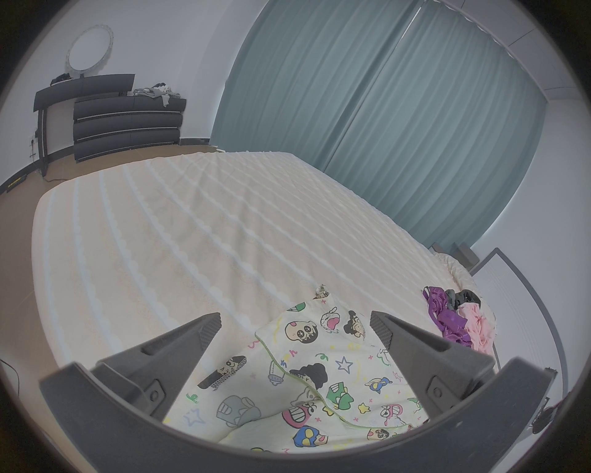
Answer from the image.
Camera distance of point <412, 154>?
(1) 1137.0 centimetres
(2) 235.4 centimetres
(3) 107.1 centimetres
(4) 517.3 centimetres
3
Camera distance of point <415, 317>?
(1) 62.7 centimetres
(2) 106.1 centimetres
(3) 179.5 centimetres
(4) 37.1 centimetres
4
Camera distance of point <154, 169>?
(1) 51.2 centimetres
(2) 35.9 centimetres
2
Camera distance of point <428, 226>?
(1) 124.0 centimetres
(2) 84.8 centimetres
1
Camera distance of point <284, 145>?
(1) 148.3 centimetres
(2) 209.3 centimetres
1
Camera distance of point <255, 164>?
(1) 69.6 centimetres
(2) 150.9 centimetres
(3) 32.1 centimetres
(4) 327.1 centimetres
1
